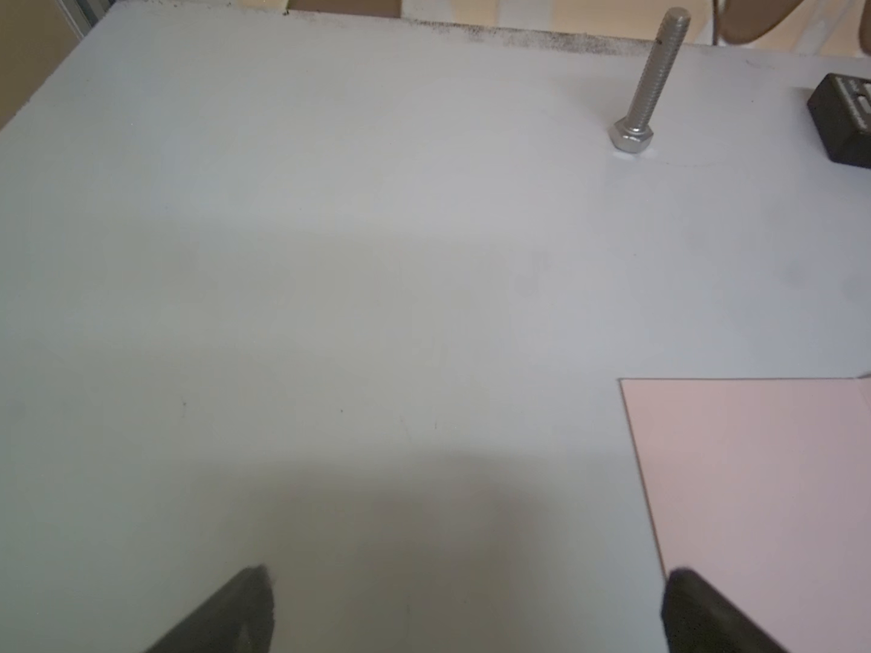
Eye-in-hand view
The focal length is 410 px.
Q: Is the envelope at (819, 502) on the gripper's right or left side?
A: right
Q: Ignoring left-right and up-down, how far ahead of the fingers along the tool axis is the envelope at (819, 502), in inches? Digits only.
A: 2.1
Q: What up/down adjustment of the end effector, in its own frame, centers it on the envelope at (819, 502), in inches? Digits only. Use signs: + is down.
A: 1.1
